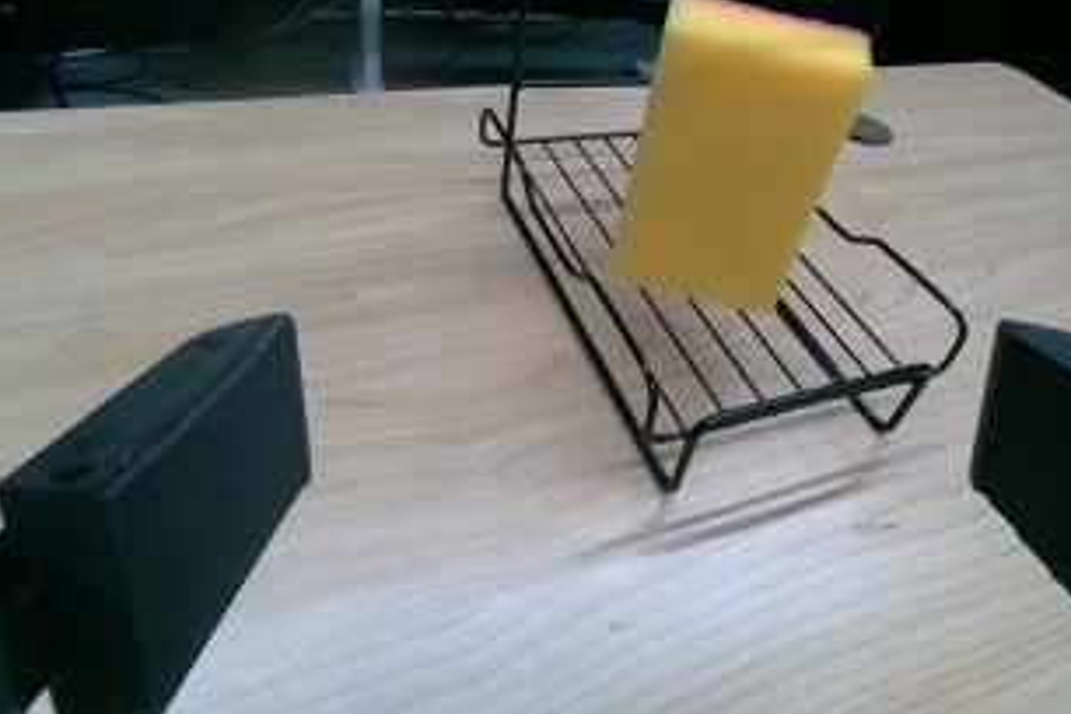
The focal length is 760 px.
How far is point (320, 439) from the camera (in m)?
0.277
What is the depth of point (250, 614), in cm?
22.8
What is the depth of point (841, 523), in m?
0.286
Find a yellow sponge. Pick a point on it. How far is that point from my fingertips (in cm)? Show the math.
Where the fingertips would meet: at (632, 355), depth ≈ 11.4 cm
Yellow sponge: at (761, 71), depth ≈ 24.8 cm
Ahead = object depth − fingertip depth = 24.8 − 11.4 = 13.4 cm
Right of the fingertips ≈ 5.4 cm
Down from the fingertips ≈ -8.4 cm
Straight-line distance = √(ahead² + right² + down²) = √(13.4² + 5.4² + (-8.4)²) = 16.7 cm
